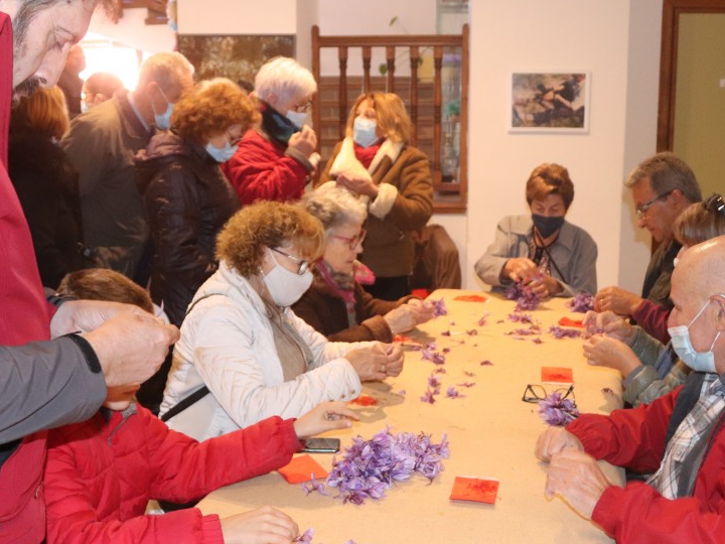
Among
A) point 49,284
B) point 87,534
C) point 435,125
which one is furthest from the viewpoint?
point 435,125

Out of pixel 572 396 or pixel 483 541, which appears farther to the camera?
pixel 572 396

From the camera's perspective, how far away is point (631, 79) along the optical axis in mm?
7461

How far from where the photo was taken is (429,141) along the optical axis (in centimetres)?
808

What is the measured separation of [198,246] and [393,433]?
175cm

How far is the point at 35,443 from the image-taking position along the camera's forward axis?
1312mm

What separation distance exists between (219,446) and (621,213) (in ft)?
16.9

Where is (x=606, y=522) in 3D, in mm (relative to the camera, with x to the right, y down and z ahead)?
(470, 483, 1790)

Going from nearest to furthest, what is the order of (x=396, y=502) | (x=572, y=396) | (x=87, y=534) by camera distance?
(x=87, y=534) < (x=396, y=502) < (x=572, y=396)

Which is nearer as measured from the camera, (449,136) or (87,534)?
(87,534)

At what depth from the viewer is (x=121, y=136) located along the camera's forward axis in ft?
14.1

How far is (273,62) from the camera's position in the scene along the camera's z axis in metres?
4.77

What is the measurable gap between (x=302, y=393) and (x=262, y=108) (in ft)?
8.29

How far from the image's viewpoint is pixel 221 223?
399cm

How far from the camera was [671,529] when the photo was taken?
5.61ft

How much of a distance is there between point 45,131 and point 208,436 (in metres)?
1.66

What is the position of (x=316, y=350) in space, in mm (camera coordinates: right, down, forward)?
(-160, 272, 3196)

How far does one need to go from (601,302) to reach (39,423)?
3.13m

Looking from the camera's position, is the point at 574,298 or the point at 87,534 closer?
the point at 87,534

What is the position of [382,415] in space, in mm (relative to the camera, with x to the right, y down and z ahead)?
(55, 405, 2597)

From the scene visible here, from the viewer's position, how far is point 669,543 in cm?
170

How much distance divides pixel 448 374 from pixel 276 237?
2.46 feet

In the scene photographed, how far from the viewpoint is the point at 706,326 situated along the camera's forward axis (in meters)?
2.07
